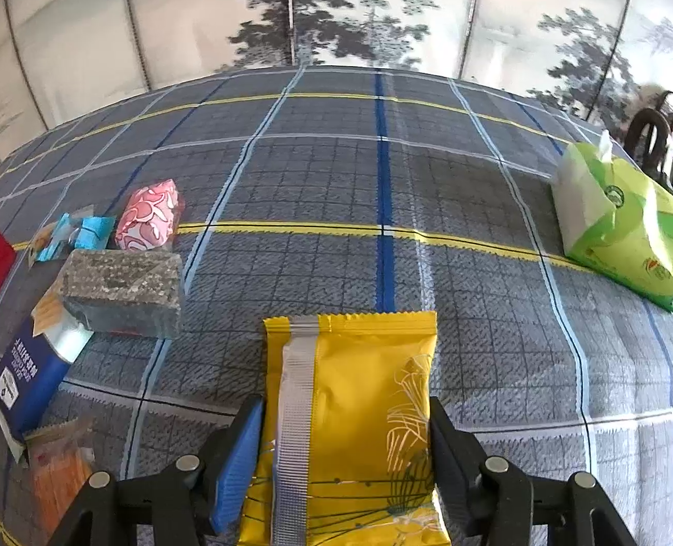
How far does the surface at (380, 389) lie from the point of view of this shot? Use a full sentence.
From where the picture was taken, the surface at (380, 389) is about 10.2 centimeters away.

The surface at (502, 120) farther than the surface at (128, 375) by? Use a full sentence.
Along the depth axis, the surface at (502, 120) lies beyond the surface at (128, 375) by 17.8 centimeters.

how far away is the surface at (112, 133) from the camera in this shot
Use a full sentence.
In camera coordinates, the surface at (112, 133) has a depth of 30.8 centimeters.

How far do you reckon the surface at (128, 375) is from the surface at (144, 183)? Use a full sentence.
The surface at (144, 183) lies at a distance from the surface at (128, 375) of about 16.5 centimeters.

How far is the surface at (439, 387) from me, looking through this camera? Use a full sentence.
The surface at (439, 387) sits 12.1 centimeters from the camera.

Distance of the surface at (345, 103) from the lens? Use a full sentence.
In this image, the depth of the surface at (345, 103) is roughly 29.6 centimeters.

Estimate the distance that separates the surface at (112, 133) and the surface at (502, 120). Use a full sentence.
The segment joining the surface at (112, 133) and the surface at (502, 120) has a length of 47.3 centimeters.

